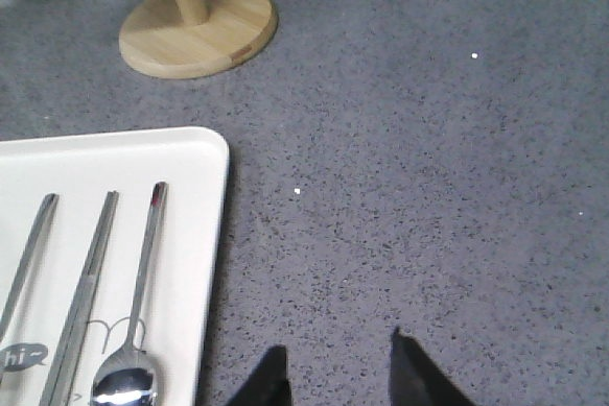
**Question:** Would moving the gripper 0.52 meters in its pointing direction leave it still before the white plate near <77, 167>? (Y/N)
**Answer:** N

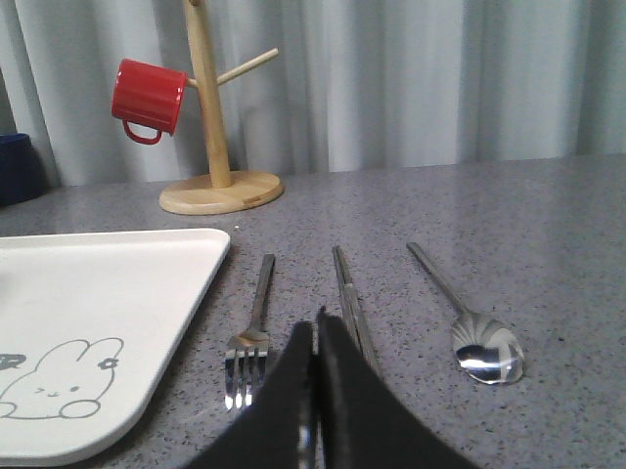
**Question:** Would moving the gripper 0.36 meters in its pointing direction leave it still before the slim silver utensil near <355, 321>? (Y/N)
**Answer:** N

